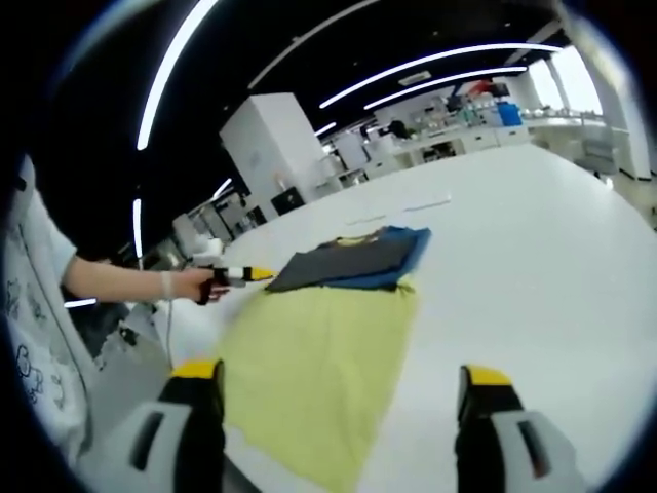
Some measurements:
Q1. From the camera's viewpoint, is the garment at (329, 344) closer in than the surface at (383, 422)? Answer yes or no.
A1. no

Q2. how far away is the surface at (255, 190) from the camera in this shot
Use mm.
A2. approximately 3172 millimeters

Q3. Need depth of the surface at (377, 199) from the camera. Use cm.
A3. approximately 69.1 centimeters

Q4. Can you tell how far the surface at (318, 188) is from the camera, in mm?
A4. approximately 2981 millimeters

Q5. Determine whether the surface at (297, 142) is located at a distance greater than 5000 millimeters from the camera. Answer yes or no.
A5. no

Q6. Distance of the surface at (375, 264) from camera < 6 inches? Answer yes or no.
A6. no

